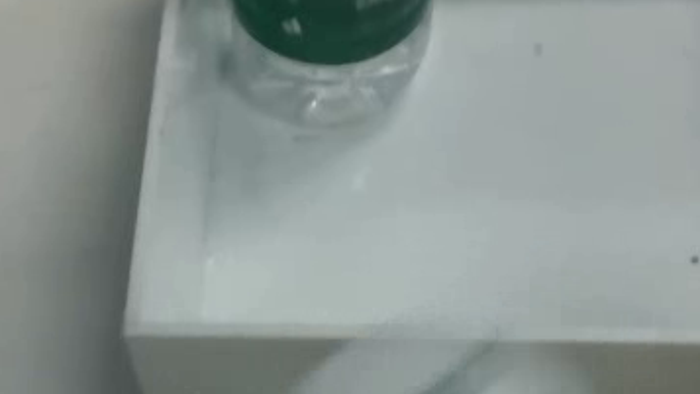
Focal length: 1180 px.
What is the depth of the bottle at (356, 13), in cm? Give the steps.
Physical size ~ 5.7 cm
Edges: (234, 13), (430, 13)
Size in pixels = 430 - 234 = 196 px
Depth = focal length * physical size / size in pixels = 1180 * 5.7 / 196 = 34.3 cm
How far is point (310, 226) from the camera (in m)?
0.362
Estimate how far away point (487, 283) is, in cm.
34.6
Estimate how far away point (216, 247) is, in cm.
36.2
